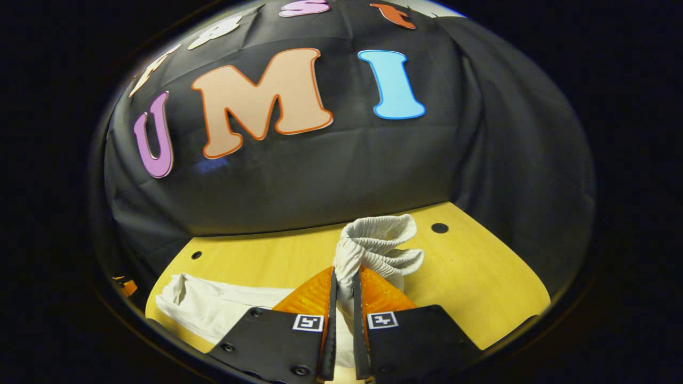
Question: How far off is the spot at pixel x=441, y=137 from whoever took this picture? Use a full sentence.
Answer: The range from the camera to the spot at pixel x=441, y=137 is 38.6 centimeters.

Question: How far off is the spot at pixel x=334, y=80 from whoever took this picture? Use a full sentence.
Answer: The range from the camera to the spot at pixel x=334, y=80 is 28.2 centimeters.

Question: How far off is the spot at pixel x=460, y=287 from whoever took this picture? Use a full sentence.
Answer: The range from the camera to the spot at pixel x=460, y=287 is 21.2 centimeters.

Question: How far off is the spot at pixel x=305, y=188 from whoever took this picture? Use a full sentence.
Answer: The range from the camera to the spot at pixel x=305, y=188 is 39.8 centimeters.

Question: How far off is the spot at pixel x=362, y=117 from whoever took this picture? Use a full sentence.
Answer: The range from the camera to the spot at pixel x=362, y=117 is 33.3 centimeters.

